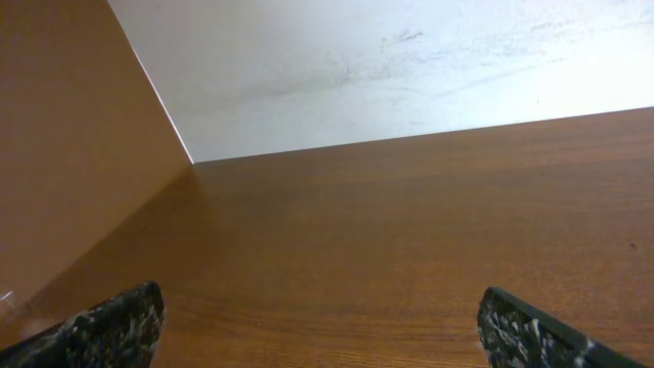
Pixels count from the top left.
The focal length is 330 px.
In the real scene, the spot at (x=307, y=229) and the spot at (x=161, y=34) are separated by 49.9 centimetres, point to point.
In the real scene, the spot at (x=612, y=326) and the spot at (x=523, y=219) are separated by 13.4 centimetres, point to point.
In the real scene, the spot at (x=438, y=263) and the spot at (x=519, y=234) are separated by 9.0 centimetres, point to point.
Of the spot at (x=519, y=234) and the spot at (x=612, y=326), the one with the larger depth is the spot at (x=519, y=234).
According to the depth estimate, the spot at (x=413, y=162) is 53.0 centimetres from the camera.
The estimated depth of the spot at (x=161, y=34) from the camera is 63.8 centimetres.
